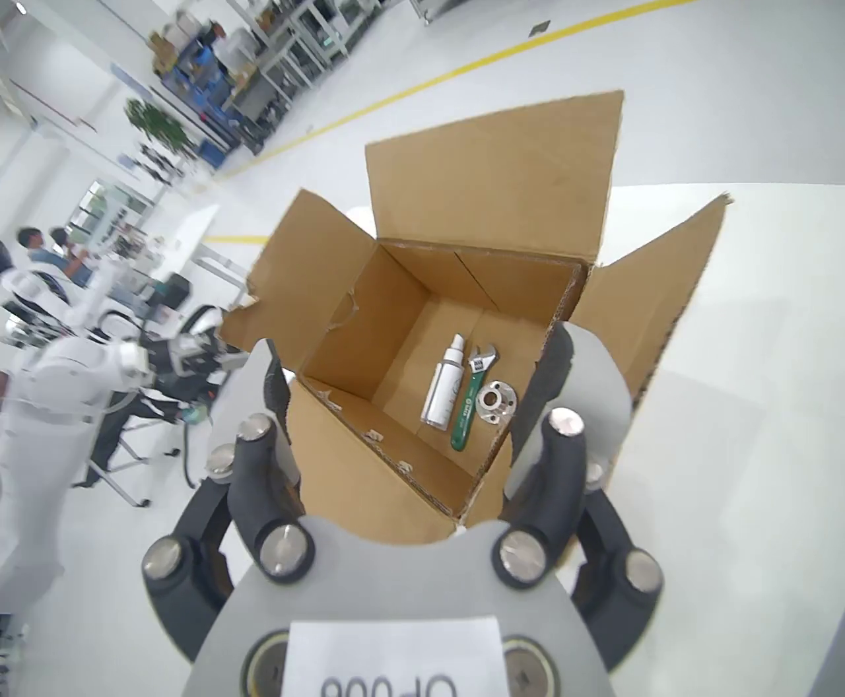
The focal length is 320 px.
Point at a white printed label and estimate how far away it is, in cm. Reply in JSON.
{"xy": [444, 657], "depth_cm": 4.3}
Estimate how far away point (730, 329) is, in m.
0.296
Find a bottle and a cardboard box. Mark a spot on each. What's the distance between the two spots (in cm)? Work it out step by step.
Bottle: pixel (444, 388), depth: about 43.9 cm
Cardboard box: pixel (488, 209), depth: about 30.0 cm
Difference across the image: about 19.8 cm
Depth difference = 43.9 - 30.0 = 13.9 cm
Distance = sqrt(difference across the image^2 + depth difference^2) = sqrt(19.8^2 + 13.9^2) = 24.2 cm
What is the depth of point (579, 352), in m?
0.087
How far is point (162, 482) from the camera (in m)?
2.132
